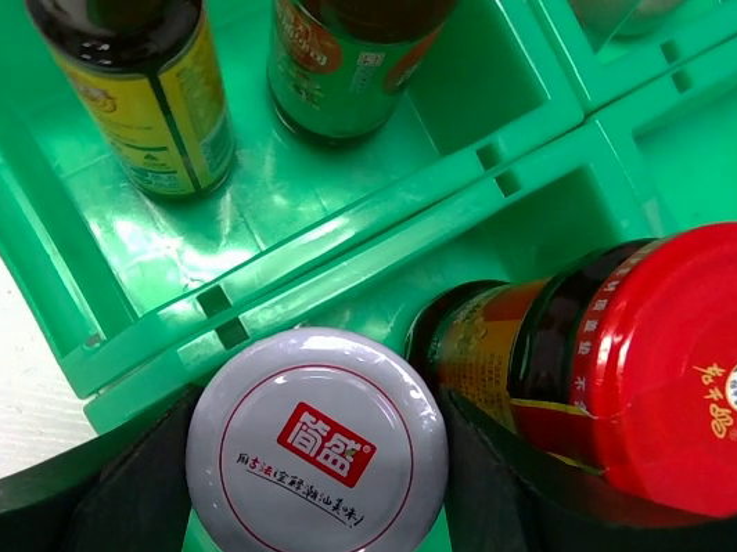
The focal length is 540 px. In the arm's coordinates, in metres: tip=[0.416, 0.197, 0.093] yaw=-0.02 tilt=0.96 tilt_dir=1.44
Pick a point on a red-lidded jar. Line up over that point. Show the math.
Red-lidded jar: at (665, 393)
Spot straight below the gripper: (321, 400)
Gap right in the image ~ 0.054 m
Gap up in the image ~ 0.004 m
Image right, in the arm's axes = (cos(yaw), sin(yaw)) = (cos(-0.02), sin(-0.02)) = (1.000, -0.020)
Image up, in the arm's axes = (-sin(yaw), cos(yaw)) = (0.020, 1.000)
Move = gap right * image right + gap up * image up = 0.054 * (1.000, -0.020) + 0.004 * (0.020, 1.000) = (0.054, 0.003) m
Target = tip + move = (0.416, 0.197) + (0.054, 0.003) = (0.470, 0.200) m
Distance to move = sqrt(0.054**2 + 0.003**2) = 0.054 m
Lined up before the move (within 0.02 m)? 0.054 >= 0.02, so no
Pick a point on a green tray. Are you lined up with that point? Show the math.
Green tray: at (123, 276)
Spot straight below the gripper: (321, 400)
Gap right in the image ~ -0.071 m
Gap up in the image ~ 0.046 m
Image right, in the arm's axes = (cos(yaw), sin(yaw)) = (cos(-0.02), sin(-0.02)) = (1.000, -0.020)
Image up, in the arm's axes = (-sin(yaw), cos(yaw)) = (0.020, 1.000)
Move = gap right * image right + gap up * image up = -0.071 * (1.000, -0.020) + 0.046 * (0.020, 1.000) = (-0.070, 0.047) m
Target = tip + move = (0.416, 0.197) + (-0.070, 0.047) = (0.346, 0.244) m
Distance to move = sqrt((-0.070)**2 + 0.047**2) = 0.084 m
Lined up (within 0.02 m)? 0.084 >= 0.02, so no
